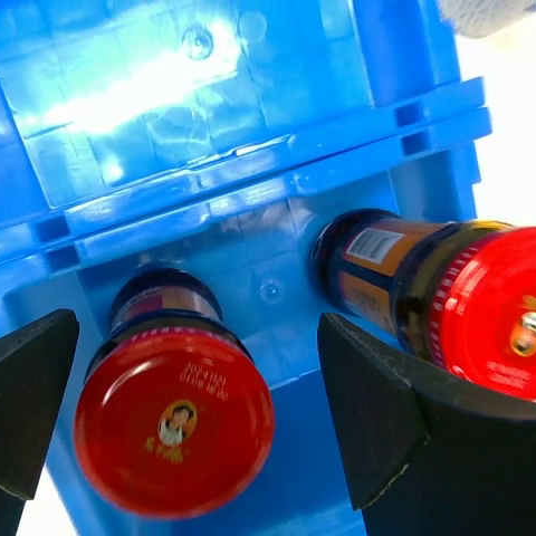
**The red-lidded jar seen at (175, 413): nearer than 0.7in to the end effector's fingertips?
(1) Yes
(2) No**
2

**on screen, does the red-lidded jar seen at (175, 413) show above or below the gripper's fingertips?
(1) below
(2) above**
1

